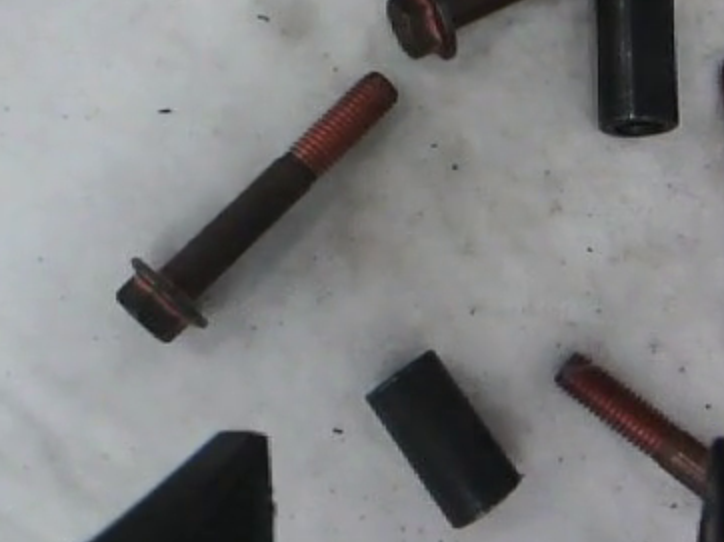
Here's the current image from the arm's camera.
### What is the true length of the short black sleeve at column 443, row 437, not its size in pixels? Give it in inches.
1.3 inches

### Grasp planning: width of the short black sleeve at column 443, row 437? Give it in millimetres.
17 millimetres

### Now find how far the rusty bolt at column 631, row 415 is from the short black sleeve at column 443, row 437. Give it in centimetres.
4.1 centimetres

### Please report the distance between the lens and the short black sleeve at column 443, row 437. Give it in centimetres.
20.1 centimetres

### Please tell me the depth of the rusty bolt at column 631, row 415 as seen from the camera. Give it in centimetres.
21.1 centimetres

